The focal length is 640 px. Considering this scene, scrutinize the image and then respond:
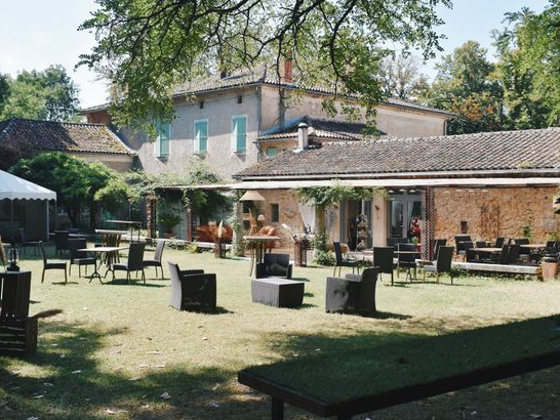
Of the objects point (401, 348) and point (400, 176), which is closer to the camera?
point (401, 348)

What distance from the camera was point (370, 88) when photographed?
10.4 m

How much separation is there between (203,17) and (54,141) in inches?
873

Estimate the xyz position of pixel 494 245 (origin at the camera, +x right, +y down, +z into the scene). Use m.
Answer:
(6.45, 1.06, 19.26)

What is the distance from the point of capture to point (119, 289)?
40.5 ft

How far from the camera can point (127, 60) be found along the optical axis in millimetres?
9564

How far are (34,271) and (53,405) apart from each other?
424 inches

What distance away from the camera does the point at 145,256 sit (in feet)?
63.9

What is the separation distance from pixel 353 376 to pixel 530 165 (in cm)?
1436

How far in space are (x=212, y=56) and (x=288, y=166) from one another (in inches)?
455

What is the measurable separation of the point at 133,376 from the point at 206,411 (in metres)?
1.29

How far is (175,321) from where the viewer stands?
29.9 ft

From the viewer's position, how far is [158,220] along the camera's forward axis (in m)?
25.0

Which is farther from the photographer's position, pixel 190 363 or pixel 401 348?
pixel 190 363

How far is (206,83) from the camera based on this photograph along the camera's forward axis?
26.9 meters

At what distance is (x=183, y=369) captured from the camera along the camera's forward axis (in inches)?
254

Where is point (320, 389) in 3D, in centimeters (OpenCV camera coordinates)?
(19, 85, 301)

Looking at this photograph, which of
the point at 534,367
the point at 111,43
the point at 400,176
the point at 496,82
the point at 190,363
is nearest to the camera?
the point at 534,367

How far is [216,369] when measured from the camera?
254 inches

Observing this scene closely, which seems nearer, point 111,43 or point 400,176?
point 111,43

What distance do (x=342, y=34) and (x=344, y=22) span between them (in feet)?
0.65

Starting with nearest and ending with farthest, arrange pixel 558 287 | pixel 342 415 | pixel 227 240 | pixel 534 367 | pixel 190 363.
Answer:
pixel 342 415 < pixel 534 367 < pixel 190 363 < pixel 558 287 < pixel 227 240

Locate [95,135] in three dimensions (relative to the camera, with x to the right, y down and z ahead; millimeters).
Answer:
(-9068, -3662, 31709)
